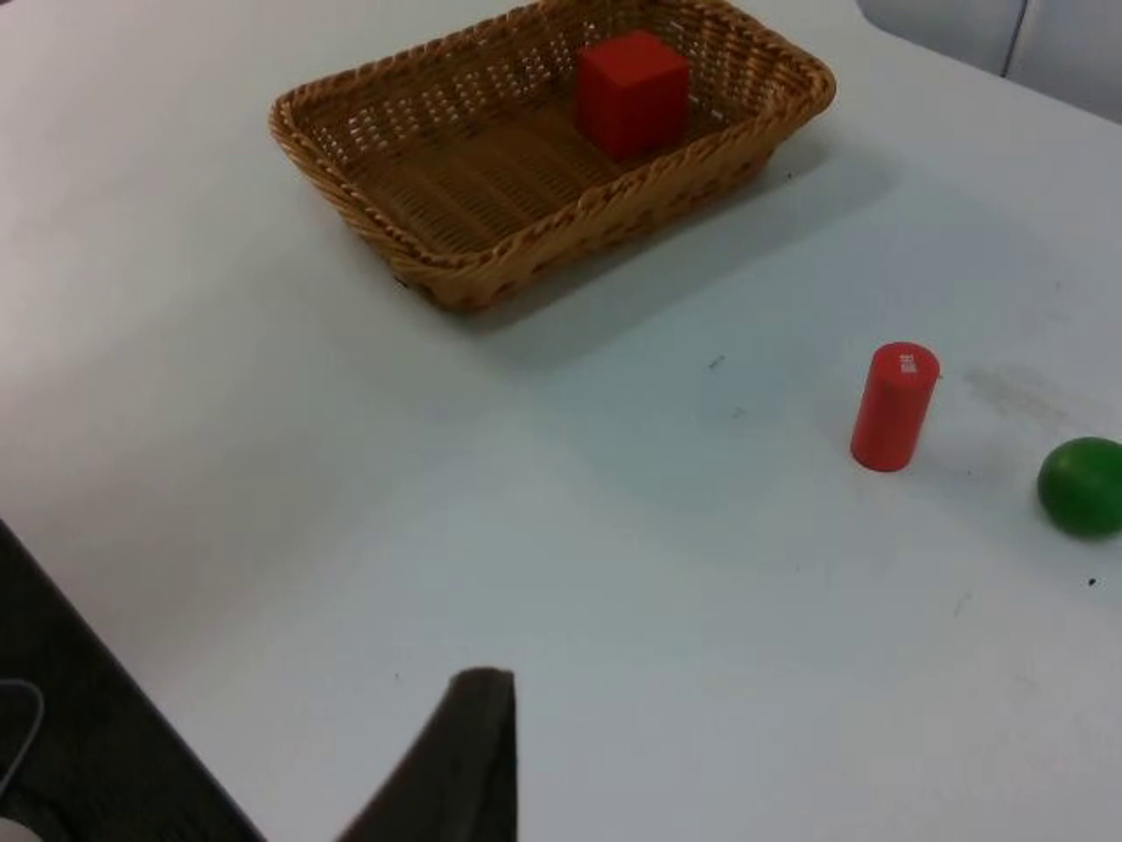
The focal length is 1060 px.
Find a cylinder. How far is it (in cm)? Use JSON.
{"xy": [894, 406], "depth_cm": 48.1}
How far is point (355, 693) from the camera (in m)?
0.44
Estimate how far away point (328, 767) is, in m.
0.42
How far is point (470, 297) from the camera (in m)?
0.57
